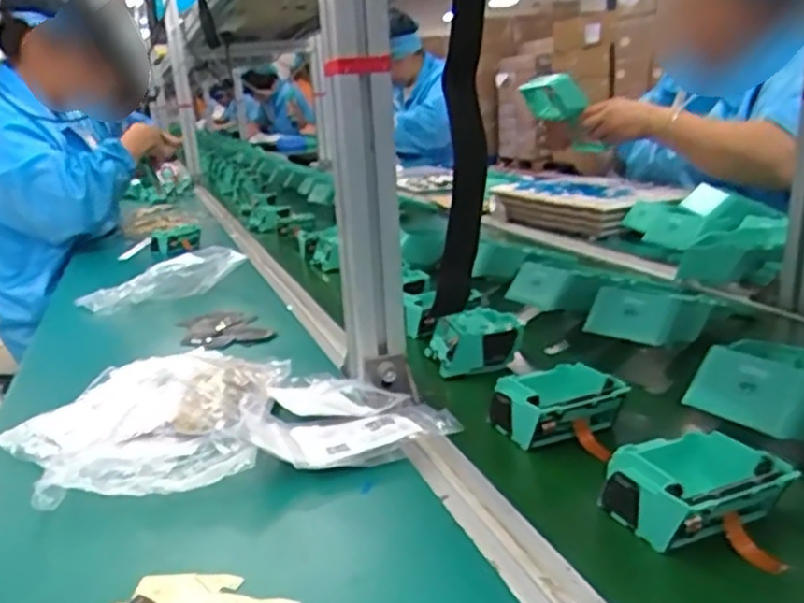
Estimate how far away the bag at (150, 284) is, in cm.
99.6
